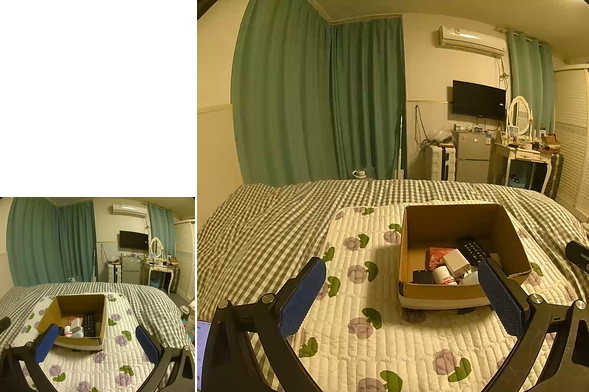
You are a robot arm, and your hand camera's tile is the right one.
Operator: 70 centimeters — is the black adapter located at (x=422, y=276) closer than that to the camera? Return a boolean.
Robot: True
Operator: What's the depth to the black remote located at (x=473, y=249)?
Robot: 35.9 centimeters.
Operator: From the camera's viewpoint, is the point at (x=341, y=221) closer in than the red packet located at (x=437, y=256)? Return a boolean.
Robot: False
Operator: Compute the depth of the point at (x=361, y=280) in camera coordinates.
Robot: 33.3 centimeters.
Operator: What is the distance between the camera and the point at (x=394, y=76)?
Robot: 195.6 centimeters.
